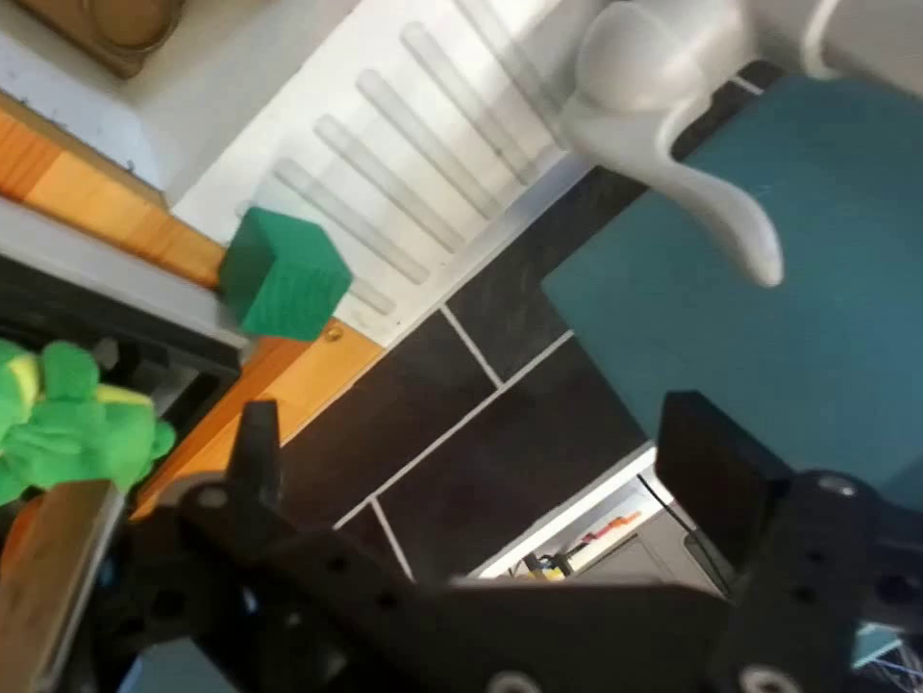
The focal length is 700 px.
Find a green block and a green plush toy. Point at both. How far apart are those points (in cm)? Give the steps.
Green block: pixel (284, 275), depth ≈ 20.7 cm
Green plush toy: pixel (70, 429), depth ≈ 18.6 cm
Difference across the image ≈ 6.9 cm
Depth difference = 20.7 - 18.6 = 2.1 cm
Distance = sqrt(difference across the image^2 + depth difference^2) = sqrt(6.9^2 + 2.1^2) = 7.2 cm
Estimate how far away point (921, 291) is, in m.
0.154
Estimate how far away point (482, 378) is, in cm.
26.0
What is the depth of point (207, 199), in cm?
21.5
